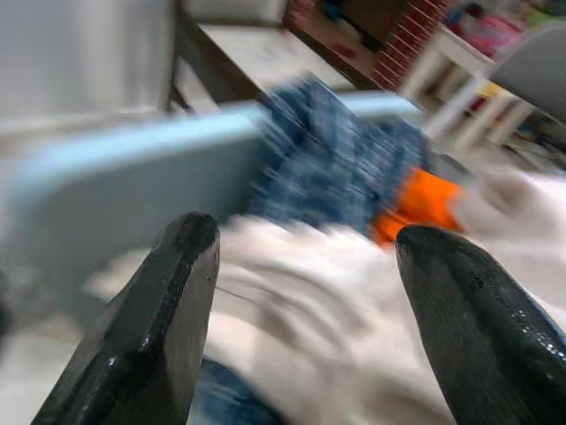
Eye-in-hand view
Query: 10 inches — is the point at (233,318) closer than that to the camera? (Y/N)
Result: Y
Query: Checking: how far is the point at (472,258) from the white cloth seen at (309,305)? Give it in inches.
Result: 3.8
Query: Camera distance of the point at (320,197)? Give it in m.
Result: 0.229
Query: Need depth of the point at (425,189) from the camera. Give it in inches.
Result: 10.7
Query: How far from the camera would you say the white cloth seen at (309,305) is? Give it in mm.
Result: 160
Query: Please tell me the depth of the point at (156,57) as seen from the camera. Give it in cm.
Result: 95.1
